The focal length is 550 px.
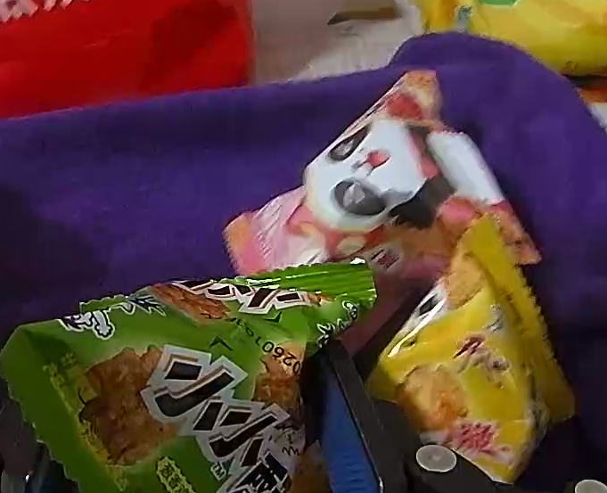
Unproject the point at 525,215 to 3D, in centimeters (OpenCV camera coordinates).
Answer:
(8.1, -1.0, 18.8)

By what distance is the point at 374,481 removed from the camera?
0.078 metres

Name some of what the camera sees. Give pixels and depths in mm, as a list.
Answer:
- green triangular snack pack (184, 408): 96 mm

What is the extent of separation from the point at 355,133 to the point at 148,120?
0.372 feet

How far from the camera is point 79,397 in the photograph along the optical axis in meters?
0.087

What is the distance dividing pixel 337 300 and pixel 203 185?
5.12 inches

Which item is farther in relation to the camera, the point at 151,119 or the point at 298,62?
the point at 298,62

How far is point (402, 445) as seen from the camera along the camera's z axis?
8.6 cm

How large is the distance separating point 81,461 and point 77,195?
0.172 m

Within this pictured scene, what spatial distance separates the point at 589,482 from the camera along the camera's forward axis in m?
0.078

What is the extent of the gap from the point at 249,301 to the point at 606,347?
0.101m

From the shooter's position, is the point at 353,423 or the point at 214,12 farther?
the point at 214,12

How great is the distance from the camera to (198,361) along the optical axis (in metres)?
0.094

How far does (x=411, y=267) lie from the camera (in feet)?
0.434

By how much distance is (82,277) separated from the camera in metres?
0.200

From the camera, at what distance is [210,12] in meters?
0.249

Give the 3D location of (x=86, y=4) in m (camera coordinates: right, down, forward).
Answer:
(-0.101, -0.117, 0.231)

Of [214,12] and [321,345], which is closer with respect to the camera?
[321,345]
